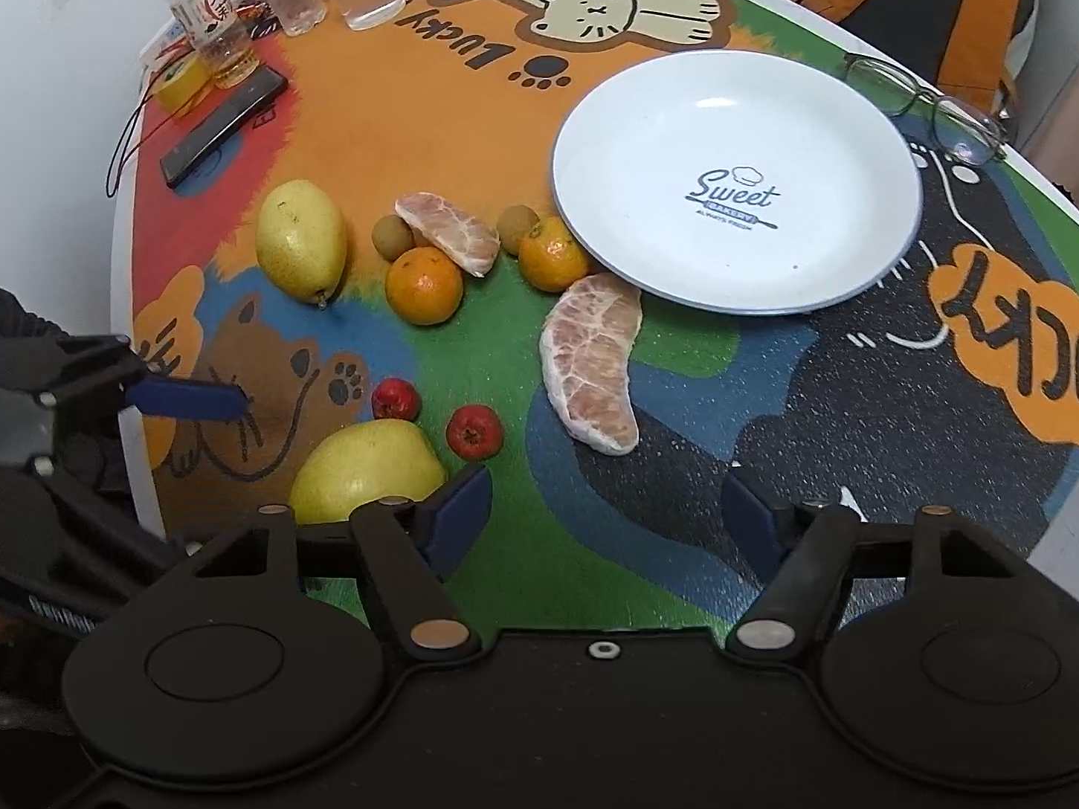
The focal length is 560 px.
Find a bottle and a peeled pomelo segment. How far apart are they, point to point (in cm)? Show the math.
Bottle: pixel (205, 10), depth ≈ 40.6 cm
Peeled pomelo segment: pixel (591, 360), depth ≈ 25.8 cm
Difference across the image ≈ 56.7 cm
Depth difference = 40.6 − 25.8 = 14.8 cm
Straight-line distance = √(difference across the image² + depth difference²) = √(56.7² + 14.8²) = 58.6 cm
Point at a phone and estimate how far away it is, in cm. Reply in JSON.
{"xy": [221, 126], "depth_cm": 43.4}
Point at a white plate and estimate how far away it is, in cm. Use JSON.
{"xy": [737, 162], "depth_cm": 32.2}
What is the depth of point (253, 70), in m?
0.509
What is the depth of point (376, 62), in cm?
45.2
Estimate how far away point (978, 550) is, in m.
0.071
